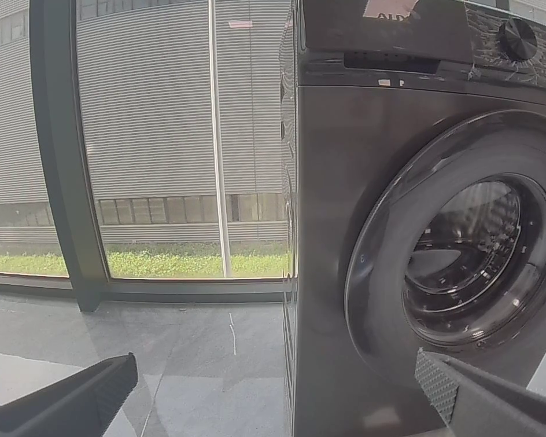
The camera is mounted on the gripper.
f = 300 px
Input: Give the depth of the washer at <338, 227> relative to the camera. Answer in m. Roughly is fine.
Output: 0.38m, roughly.
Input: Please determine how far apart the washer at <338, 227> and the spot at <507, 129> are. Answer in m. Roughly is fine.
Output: Best guess: 0.27m.
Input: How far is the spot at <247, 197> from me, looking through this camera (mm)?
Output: Close to 1039mm.
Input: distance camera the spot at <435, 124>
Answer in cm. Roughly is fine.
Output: Its depth is about 33cm.
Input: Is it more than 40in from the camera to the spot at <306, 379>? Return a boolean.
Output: False
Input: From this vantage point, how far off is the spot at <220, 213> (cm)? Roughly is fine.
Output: It's about 105cm away.
